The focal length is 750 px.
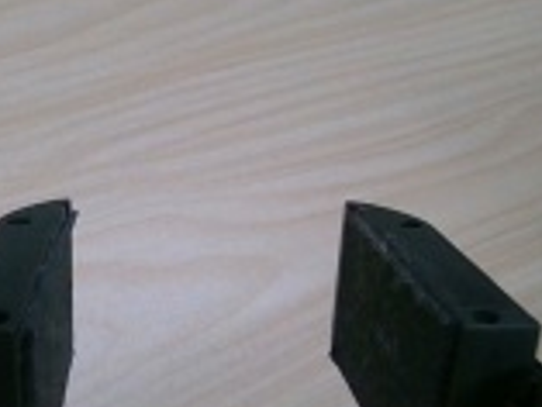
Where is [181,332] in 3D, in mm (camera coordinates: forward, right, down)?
(204, -25, 36)

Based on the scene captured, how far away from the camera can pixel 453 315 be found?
8.3cm

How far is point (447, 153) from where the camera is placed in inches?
11.45

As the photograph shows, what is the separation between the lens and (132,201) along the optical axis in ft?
0.745

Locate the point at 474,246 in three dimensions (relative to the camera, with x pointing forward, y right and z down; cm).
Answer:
(26.4, 6.7, 1.5)

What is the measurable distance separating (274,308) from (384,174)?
7.7 centimetres

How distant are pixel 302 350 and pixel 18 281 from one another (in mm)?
139

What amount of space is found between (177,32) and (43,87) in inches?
2.47

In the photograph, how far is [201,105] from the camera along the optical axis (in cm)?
26.4

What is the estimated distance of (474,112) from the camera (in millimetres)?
312

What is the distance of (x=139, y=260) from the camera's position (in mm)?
215

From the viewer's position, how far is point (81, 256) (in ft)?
0.683

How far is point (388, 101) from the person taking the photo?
0.299 metres

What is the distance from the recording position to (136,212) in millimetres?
225

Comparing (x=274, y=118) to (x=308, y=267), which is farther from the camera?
(x=274, y=118)

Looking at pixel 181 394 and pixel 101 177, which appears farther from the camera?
pixel 101 177

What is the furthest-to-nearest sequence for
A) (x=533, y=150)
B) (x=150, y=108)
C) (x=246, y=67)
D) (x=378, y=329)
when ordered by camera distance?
1. (x=533, y=150)
2. (x=246, y=67)
3. (x=150, y=108)
4. (x=378, y=329)

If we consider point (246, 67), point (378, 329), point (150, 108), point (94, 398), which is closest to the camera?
point (378, 329)

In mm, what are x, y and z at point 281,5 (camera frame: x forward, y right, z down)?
(317, 3, -80)

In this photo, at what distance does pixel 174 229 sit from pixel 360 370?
0.415 feet

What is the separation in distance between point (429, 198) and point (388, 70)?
65 mm

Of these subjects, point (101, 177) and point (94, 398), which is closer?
point (94, 398)

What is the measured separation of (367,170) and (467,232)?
0.040 m
